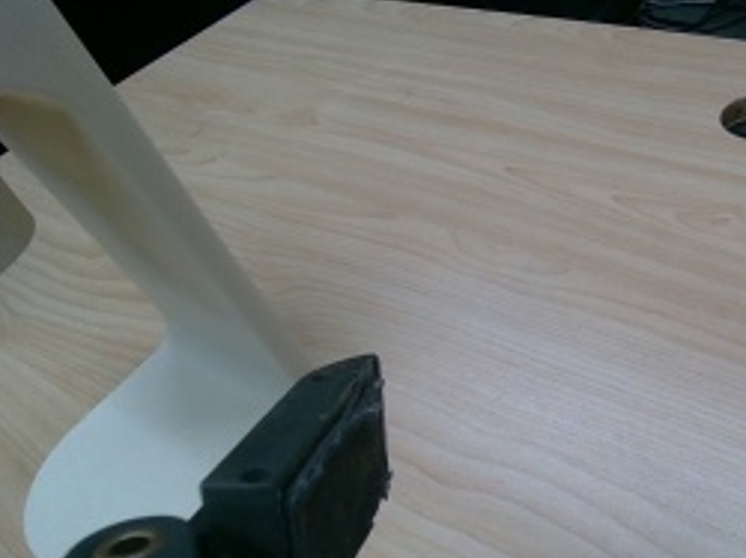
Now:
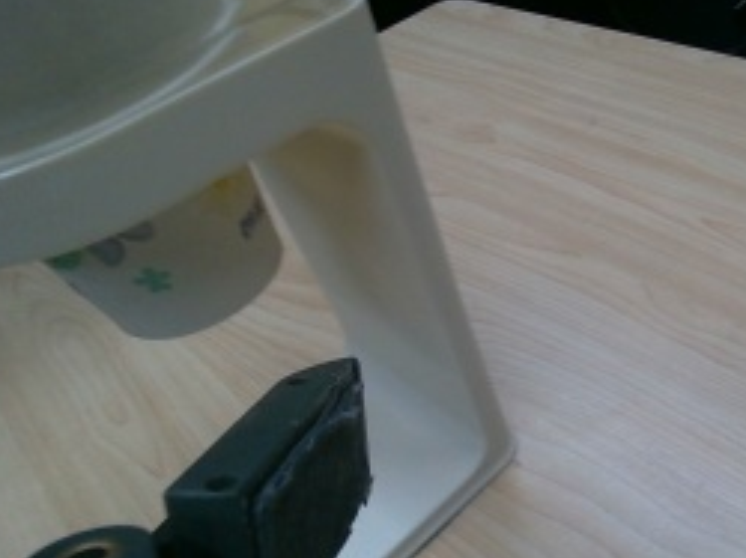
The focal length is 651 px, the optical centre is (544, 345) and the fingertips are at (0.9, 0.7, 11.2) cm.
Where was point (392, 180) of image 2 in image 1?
[119, 144]
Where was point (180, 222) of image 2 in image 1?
out of view
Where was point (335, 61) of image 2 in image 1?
[11, 30]
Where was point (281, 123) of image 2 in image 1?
out of view
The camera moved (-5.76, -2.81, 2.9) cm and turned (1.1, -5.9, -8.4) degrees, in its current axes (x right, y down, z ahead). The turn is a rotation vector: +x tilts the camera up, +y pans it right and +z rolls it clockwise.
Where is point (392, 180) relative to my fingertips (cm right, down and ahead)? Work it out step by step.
Same point in image 1: (119, 144)
Lens distortion: small
Corrected for the turn = (119, 144) rotated by (-1.1, 5.9, 8.4) degrees = (241, 117)
Shift in x = 241 - 392 = -151 px
Pixels from centre = 241 - 544 = -303 px
Depth = (focal length * move right - pixels from centre * move ahead) / shift = (651 * (-5.76) - (-303) * 2.9) / (-151) = (-3749.76 - (-878.7)) / (-151) = -2871.06 / (-151) = 19.0 cm
Right of the camera = (x - centre x) * depth / focal length = (392 - 544) * 19.0 / 651 = -4.4 cm
Down from the camera = (y - centre y) * depth / focal length = (180 - 345) * 19.0 / 651 = -4.8 cm
From the fingertips = (right, down, depth) - fingertips = (-4.4, -4.8, 19.0) - (0.9, 0.7, 11.2) = (-5.3, -5.5, 7.8) cm
Between the fingers? no
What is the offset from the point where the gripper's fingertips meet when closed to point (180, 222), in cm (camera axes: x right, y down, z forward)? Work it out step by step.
Same point in image 1: out of view, so can't triangulate
Depth ≈ 16.1 cm
Right of the camera = (x - centre x) * depth / focal length = (180 - 544) * 16.1 / 651 = -9.0 cm
Down from the camera = (y - centre y) * depth / focal length = (222 - 345) * 16.1 / 651 = -3.0 cm
From the fingertips = (right, down, depth) - fingertips = (-9.0, -3.0, 16.1) - (0.9, 0.7, 11.2) = (-9.9, -3.7, 4.9) cm
Between the fingers? no
